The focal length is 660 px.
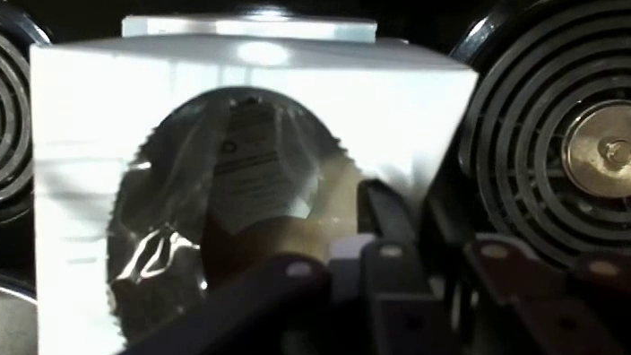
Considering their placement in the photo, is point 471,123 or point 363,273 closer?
point 363,273

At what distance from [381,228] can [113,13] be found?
1.141ft

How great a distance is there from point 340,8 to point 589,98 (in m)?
0.165

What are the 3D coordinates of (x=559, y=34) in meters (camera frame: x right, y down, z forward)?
(0.148, -0.087, 0.404)

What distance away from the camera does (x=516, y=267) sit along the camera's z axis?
12.5 cm

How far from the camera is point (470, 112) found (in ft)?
1.375

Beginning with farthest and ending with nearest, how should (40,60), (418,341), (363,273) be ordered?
(40,60) > (363,273) > (418,341)

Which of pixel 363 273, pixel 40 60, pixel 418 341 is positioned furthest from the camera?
pixel 40 60

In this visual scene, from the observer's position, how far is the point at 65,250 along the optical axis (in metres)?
0.167

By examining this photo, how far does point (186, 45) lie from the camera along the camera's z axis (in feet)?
0.605

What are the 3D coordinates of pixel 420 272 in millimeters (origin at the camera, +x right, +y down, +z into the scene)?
(19, 18, 123)

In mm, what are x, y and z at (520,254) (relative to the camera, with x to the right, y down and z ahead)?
(40, 15, 129)

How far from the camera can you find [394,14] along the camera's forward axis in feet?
1.370

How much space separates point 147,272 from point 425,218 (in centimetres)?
7.3

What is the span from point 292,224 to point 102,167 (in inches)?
2.02

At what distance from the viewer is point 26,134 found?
45.1 cm

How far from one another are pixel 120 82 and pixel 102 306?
0.193 ft

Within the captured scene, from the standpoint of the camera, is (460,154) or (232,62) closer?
(232,62)

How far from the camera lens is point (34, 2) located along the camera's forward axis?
0.436 meters

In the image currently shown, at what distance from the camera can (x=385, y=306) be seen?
0.342 feet

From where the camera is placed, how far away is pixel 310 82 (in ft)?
0.527

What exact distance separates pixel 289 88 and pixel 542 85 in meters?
0.296

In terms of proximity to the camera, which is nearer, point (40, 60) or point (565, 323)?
point (565, 323)
